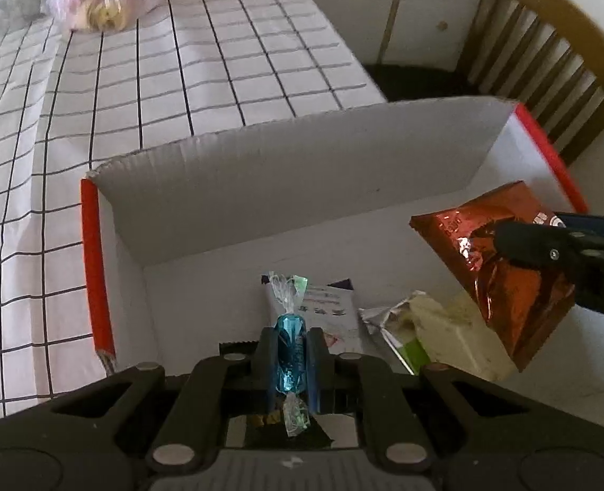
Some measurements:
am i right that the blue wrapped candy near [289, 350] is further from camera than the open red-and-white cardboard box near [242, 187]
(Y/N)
N

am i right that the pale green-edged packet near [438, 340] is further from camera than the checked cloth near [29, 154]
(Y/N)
N

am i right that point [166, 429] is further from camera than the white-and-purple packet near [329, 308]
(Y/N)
N

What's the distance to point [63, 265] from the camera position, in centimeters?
The depth is 26.4 centimeters.

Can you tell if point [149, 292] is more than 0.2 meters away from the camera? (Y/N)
Y

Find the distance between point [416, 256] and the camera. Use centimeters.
It's roughly 29.2 centimeters from the lens.

